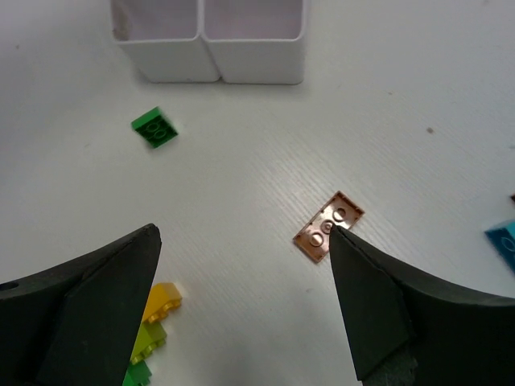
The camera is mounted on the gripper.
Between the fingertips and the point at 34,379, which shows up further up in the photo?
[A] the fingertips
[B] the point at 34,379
A

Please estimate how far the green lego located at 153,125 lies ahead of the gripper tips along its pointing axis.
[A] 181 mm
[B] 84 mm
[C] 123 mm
A

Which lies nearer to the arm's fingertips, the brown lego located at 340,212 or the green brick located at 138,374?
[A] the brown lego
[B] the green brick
A

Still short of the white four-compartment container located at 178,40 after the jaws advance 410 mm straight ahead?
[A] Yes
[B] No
B

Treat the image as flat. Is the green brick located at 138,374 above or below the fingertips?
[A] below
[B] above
A

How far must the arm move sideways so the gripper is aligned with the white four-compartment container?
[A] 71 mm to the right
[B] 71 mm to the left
B

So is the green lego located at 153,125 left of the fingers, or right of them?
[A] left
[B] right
A

